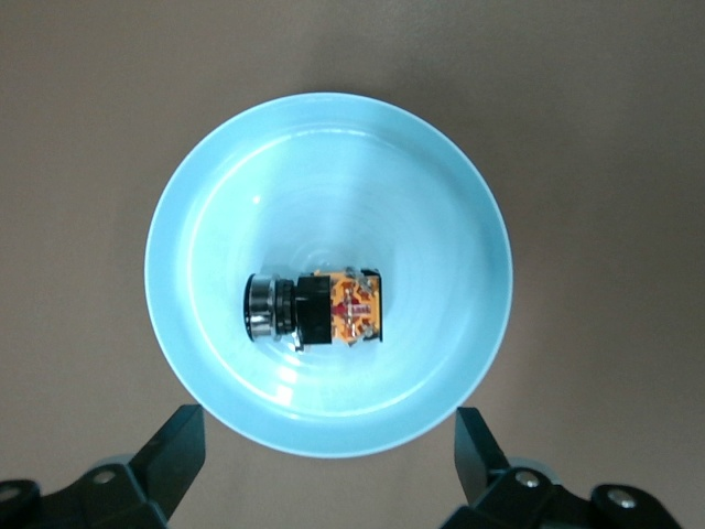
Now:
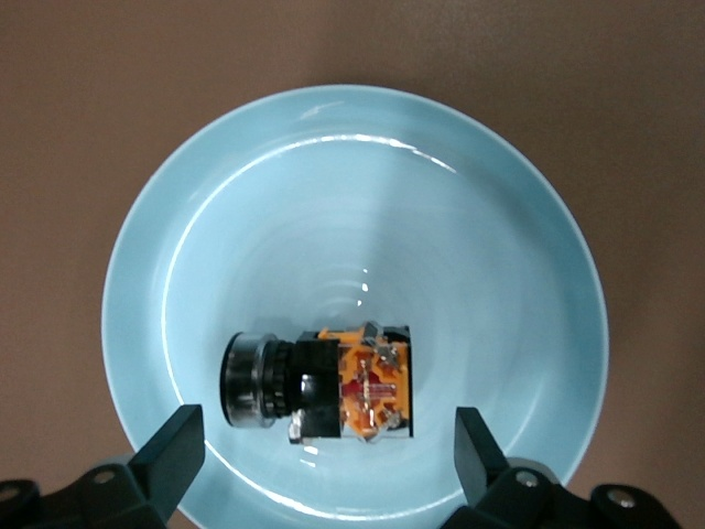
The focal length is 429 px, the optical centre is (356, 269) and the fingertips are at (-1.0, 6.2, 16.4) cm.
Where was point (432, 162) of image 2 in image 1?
[395, 150]
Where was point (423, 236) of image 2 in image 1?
[388, 203]
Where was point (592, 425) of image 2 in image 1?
[500, 337]
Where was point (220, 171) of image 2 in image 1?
[235, 155]
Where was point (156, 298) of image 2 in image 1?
[184, 250]
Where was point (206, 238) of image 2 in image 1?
[224, 205]
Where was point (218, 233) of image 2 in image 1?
[233, 201]
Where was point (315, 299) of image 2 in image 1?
[308, 249]
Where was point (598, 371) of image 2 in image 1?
[505, 301]
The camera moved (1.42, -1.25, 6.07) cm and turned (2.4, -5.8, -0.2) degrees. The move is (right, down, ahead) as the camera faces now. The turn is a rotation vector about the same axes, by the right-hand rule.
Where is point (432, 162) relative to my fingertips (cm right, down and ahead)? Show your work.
Match in image 1: (395, 150)
Lens distortion: small
With the camera's turn undone = (395, 150) rotated by (-2.4, 5.8, 0.2) degrees = (439, 168)
Shift in x = 439 - 432 = 7 px, too small to triangulate
Estimated depth ≈ 15.4 cm
Right of the camera = (x - centre x) * depth / focal length = (432 - 356) * 15.4 / 429 = 2.7 cm
Down from the camera = (y - centre y) * depth / focal length = (162 - 269) * 15.4 / 429 = -3.8 cm
From the fingertips = (right, down, depth) - fingertips = (2.7, -3.8, 15.4) - (-1.0, 6.2, 16.4) = (3.7, -10.0, -1.0) cm
If I closed now, would that point be between the fingertips? no
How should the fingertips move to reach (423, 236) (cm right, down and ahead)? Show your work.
Match in image 1: (388, 203)
Lens distortion: small
With the camera's turn undone = (388, 203) rotated by (-2.4, 5.8, 0.2) degrees = (432, 221)
Shift in y = 221 - 236 = -15 px
Pixels from centre = 221 - 269 = -48 px
Depth = (focal length * move down - pixels from centre * move ahead) / shift = (429 * (-1.25) - (-48) * 6.07) / (-15) = (-536.25 - (-291.36)) / (-15) = -244.89 / (-15) = 16.3 cm
Right of the camera = (x - centre x) * depth / focal length = (423 - 356) * 16.3 / 429 = 2.5 cm
Down from the camera = (y - centre y) * depth / focal length = (236 - 269) * 16.3 / 429 = -1.3 cm
From the fingertips = (right, down, depth) - fingertips = (2.5, -1.3, 16.3) - (-1.0, 6.2, 16.4) = (3.5, -7.5, -0.1) cm
If I closed now, would that point be between the fingertips? no
